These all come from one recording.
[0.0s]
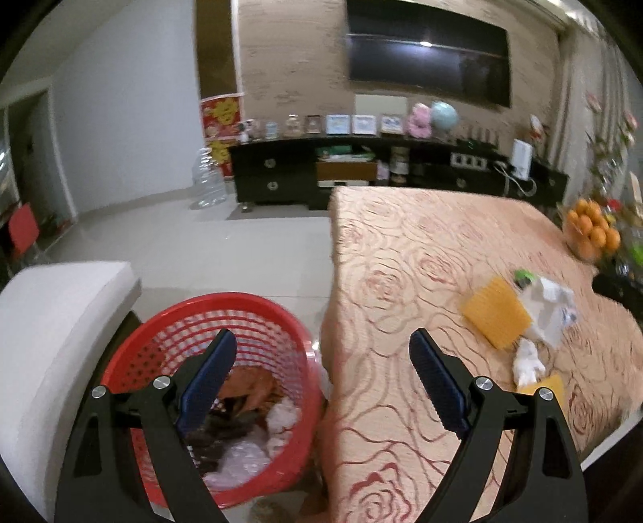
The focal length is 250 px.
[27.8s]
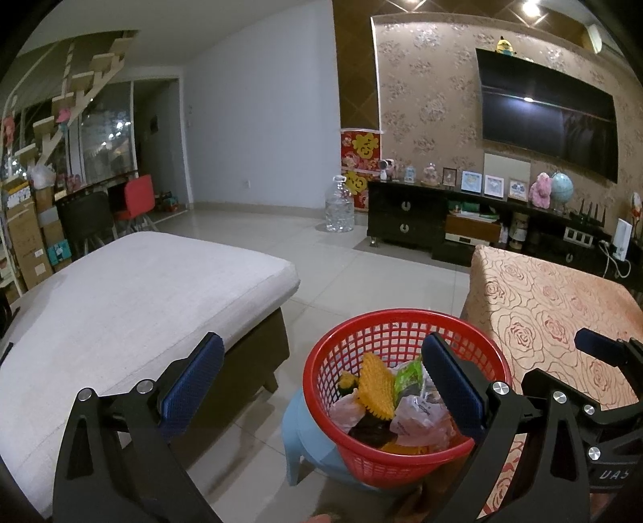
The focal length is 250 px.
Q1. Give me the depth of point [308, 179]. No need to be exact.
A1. 218 centimeters

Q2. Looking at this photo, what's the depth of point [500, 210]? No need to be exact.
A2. 124 centimeters

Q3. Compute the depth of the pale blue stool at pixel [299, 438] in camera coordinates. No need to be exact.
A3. 31 centimeters

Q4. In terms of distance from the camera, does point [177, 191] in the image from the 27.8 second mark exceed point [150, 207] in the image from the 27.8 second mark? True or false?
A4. True

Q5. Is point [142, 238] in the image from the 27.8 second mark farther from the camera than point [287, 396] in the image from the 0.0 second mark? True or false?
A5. True

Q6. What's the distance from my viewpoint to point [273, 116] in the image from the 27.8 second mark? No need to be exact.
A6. 205 centimeters

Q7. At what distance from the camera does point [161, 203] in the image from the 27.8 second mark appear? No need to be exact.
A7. 330 centimeters

